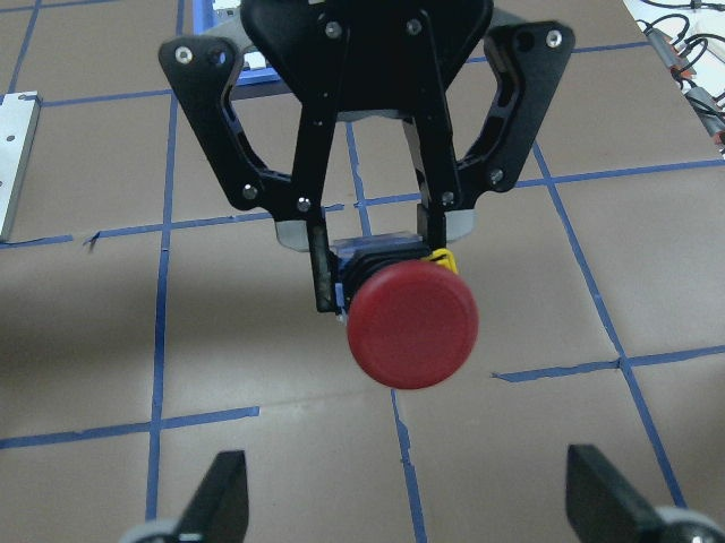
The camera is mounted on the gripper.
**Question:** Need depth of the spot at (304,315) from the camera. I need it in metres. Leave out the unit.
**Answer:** 0.568

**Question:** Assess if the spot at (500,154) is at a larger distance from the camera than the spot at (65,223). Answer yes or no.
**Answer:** No.

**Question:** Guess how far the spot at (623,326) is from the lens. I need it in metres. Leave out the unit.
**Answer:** 0.563

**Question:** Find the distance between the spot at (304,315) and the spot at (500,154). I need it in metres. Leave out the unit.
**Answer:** 0.393

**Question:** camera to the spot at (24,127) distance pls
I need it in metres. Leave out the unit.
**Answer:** 0.700

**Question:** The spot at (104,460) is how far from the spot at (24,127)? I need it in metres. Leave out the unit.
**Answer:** 0.476

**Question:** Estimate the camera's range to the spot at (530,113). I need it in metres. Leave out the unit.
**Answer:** 0.197

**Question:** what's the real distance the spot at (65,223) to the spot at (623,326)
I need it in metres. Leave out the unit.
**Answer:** 0.649

